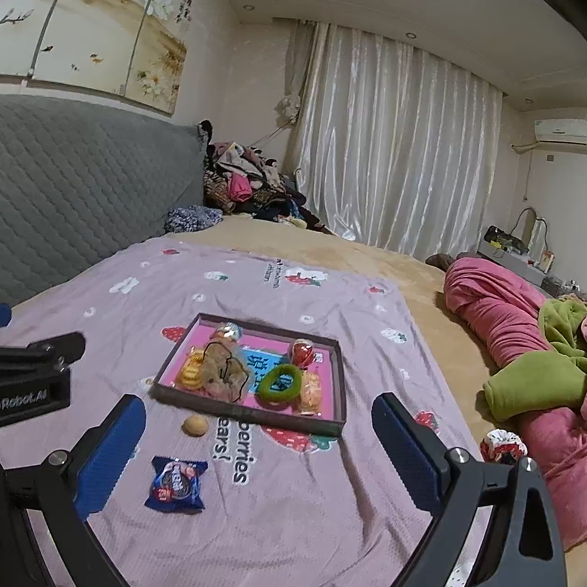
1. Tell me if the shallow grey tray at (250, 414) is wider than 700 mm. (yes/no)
No.
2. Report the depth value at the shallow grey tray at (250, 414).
Roughly 410 mm.
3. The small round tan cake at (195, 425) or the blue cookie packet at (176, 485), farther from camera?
The small round tan cake.
